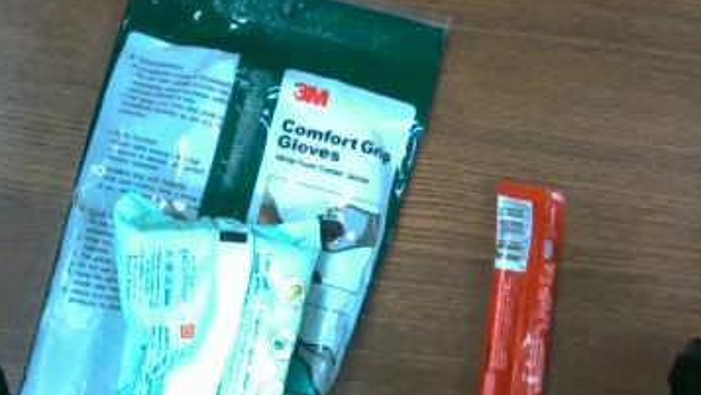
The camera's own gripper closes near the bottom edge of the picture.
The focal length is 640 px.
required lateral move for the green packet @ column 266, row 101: left
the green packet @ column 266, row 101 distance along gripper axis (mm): 183
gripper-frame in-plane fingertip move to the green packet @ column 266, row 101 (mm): left 31, then down 27
